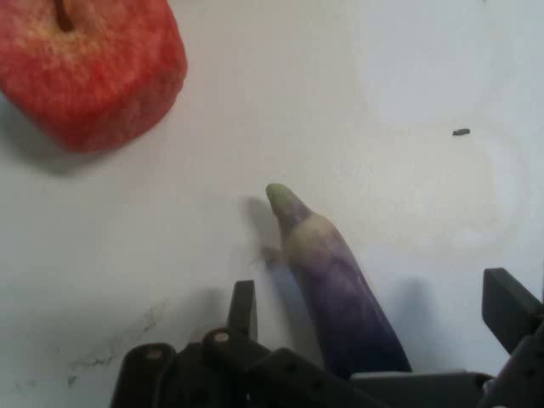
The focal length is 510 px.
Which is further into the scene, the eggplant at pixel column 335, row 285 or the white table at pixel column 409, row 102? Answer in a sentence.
The white table is more distant.
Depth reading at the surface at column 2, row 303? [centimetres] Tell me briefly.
About 21.5 cm from the camera.
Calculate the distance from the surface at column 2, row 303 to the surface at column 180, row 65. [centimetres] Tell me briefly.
approx 12.4 cm
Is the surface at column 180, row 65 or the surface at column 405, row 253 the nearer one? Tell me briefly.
Looks like the surface at column 180, row 65.
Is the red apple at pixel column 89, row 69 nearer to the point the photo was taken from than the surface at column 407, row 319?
yep
